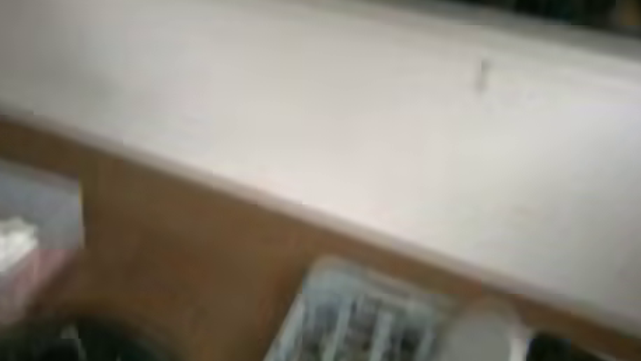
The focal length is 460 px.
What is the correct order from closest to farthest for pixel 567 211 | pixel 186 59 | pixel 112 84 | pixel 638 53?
pixel 638 53, pixel 567 211, pixel 186 59, pixel 112 84

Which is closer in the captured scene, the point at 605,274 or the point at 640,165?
the point at 640,165

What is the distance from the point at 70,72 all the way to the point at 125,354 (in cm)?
59.3

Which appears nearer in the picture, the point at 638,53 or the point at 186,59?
the point at 638,53

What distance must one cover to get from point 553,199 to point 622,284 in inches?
7.51

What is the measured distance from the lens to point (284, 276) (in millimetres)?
705

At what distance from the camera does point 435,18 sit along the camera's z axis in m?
0.595

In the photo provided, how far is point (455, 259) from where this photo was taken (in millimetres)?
788

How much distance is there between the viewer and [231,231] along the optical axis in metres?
0.765

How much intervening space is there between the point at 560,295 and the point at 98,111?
3.028ft

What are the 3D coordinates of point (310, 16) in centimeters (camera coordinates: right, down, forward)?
(-1.6, -23.4, 64.8)

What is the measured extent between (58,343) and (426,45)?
60.7 centimetres

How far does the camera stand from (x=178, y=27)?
73.3 centimetres

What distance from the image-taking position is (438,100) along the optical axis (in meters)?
0.656

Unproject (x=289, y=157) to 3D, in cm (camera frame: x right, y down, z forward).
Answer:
(-5.7, -4.1, 80.9)

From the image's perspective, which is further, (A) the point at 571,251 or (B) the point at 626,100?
(A) the point at 571,251

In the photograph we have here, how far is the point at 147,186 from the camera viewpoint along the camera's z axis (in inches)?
32.36

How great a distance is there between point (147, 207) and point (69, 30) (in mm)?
364

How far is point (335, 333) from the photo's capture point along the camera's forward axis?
610 millimetres

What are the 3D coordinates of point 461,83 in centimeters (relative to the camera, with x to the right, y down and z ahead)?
(19.1, -13.3, 63.2)

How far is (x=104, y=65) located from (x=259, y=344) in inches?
23.22

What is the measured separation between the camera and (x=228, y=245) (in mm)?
738

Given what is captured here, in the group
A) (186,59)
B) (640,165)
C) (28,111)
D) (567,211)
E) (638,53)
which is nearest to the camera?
(638,53)
